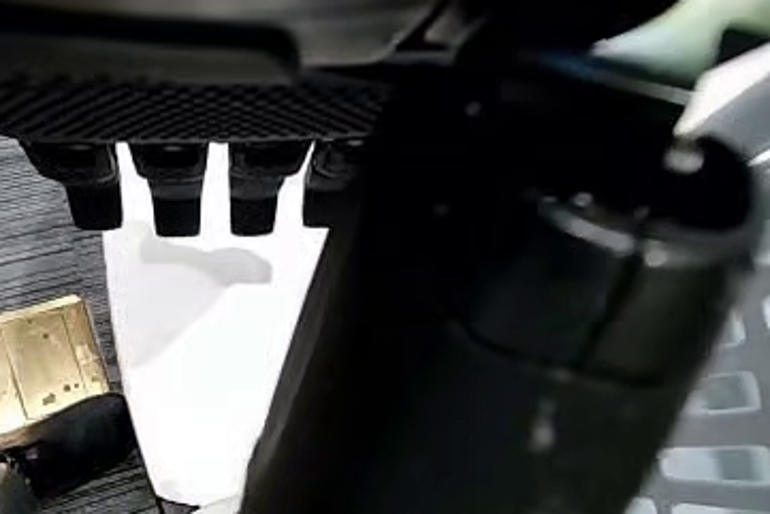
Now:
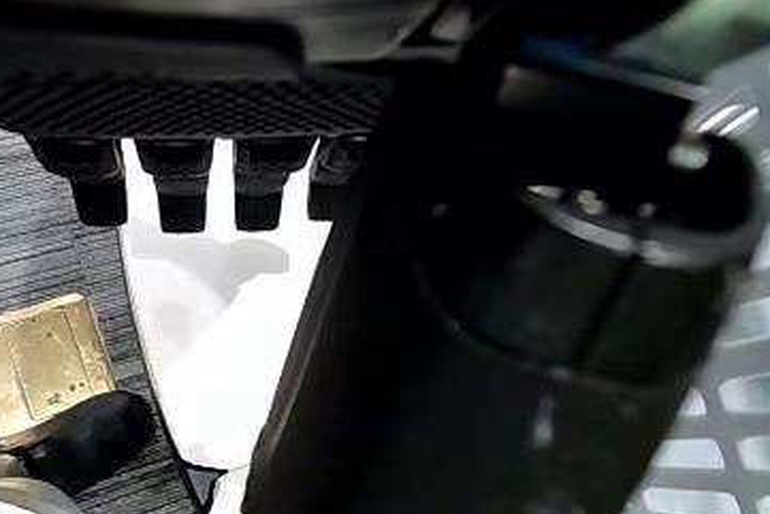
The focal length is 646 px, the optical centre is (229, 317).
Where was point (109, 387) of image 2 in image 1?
[103, 388]
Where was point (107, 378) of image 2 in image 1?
[102, 380]
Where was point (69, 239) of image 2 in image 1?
[69, 242]
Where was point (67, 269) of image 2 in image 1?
[65, 272]
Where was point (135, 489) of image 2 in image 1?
[125, 490]
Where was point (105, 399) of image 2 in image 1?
[99, 401]
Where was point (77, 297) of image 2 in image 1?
[75, 299]
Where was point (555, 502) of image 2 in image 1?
on the gripper
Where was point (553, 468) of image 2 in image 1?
on the gripper
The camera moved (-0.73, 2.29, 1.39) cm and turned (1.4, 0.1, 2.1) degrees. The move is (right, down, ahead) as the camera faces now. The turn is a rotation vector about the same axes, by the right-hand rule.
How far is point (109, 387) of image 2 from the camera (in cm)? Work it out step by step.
In image 1: (103, 388)
Lens distortion: small
Corrected for the turn = (103, 388) rotated by (-1.4, -0.1, -2.1) degrees = (104, 409)
Disparity in y = 409 − 387 = 22 px
Pixels from centre = 409 − 317 = 92 px
Depth = (focal length × move down − pixels from centre × move ahead) / disparity = (646 × 2.29 − 92 × 1.39) / 22 = (1479.34 − 127.88) / 22 = 1351.46 / 22 = 61.4 cm
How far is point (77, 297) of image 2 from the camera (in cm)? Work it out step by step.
In image 1: (75, 299)
Lens distortion: small
Corrected for the turn = (75, 299) rotated by (-1.4, -0.1, -2.1) degrees = (74, 320)
Disparity in y = 320 − 297 = 23 px
Pixels from centre = 320 − 317 = 3 px
Depth = (focal length × move down − pixels from centre × move ahead) / disparity = (646 × 2.29 − 3 × 1.39) / 23 = (1479.34 − 4.17) / 23 = 1475.17 / 23 = 64.1 cm
